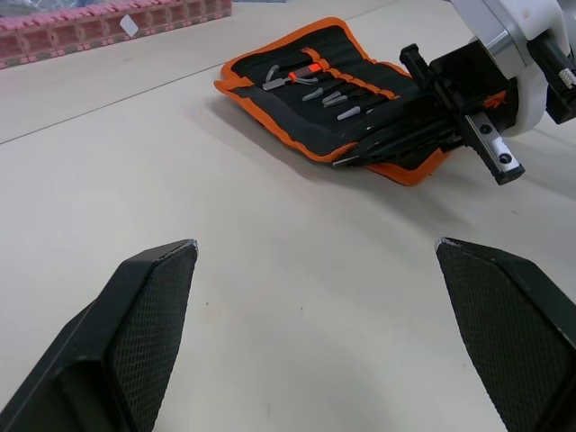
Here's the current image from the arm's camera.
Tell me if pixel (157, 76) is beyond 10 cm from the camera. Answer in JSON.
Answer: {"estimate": true}
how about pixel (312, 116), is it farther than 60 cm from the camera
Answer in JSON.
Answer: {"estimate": false}
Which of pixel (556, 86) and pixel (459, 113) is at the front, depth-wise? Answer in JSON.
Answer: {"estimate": "pixel (556, 86)"}
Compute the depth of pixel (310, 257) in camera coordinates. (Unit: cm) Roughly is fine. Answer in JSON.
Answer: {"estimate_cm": 19}
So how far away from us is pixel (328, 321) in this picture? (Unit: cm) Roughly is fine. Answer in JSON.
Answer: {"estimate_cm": 17}
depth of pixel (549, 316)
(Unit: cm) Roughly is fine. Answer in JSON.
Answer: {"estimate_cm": 6}
